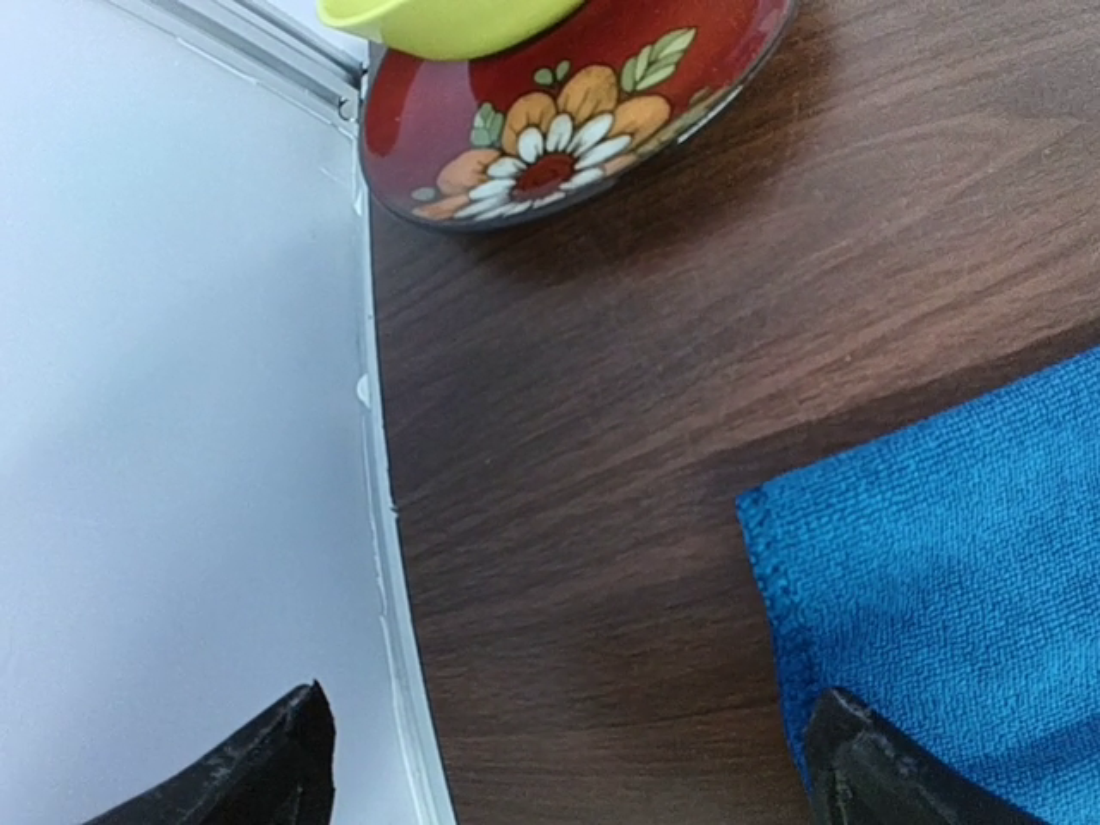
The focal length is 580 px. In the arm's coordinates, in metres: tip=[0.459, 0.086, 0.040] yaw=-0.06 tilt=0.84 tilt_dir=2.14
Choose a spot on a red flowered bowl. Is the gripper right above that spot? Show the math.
Red flowered bowl: at (502, 138)
Spot straight below the gripper: (641, 697)
Offset right in the picture ≈ -0.034 m
Offset up in the picture ≈ 0.149 m
Picture right, in the arm's axes = (cos(yaw), sin(yaw)) = (cos(-0.06), sin(-0.06)) = (0.998, -0.060)
Picture up, in the arm's axes = (-sin(yaw), cos(yaw)) = (0.060, 0.998)
Move = offset right · picture right + offset up · picture up = -0.034 · (0.998, -0.060) + 0.149 · (0.060, 0.998) = (-0.025, 0.151) m
New position = tip + move = (0.459, 0.086) + (-0.025, 0.151) = (0.434, 0.237) m
Distance to move = √((-0.025)² + 0.151²) = 0.153 m
Lined up (within 0.02 m)? 0.153 ≥ 0.02, so no
